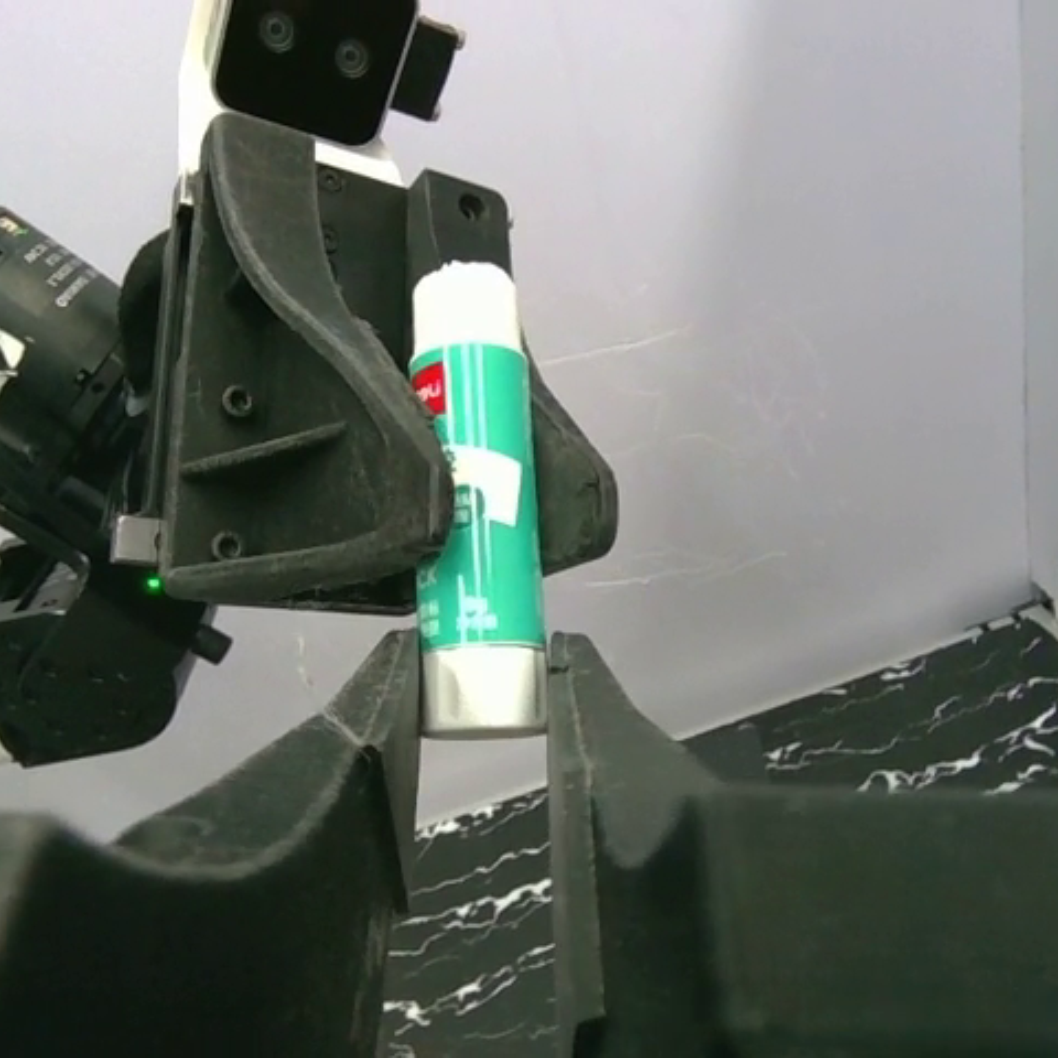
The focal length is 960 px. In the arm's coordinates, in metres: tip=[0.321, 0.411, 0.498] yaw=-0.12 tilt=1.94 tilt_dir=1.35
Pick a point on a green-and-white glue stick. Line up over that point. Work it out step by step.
Green-and-white glue stick: at (479, 583)
Where the gripper would land: (487, 651)
Offset right in the picture ~ 0.003 m
Offset up in the picture ~ -0.005 m (measured parallel to the ground, though from here the point appears above the landing spot)
Picture right, in the arm's axes = (cos(yaw), sin(yaw)) = (cos(-0.12), sin(-0.12)) = (0.993, -0.120)
Picture up, in the arm's axes = (-sin(yaw), cos(yaw)) = (0.120, 0.993)
Move = offset right * picture right + offset up * picture up = 0.003 * (0.993, -0.120) + (-0.005) * (0.120, 0.993) = (0.002, -0.005) m
Target = tip + move = (0.321, 0.411) + (0.002, -0.005) = (0.323, 0.406) m
Distance to move = sqrt(0.002**2 + (-0.005)**2) = 0.005 m
Lined up before moving (within 0.02 m)? 0.005 < 0.02, so yes
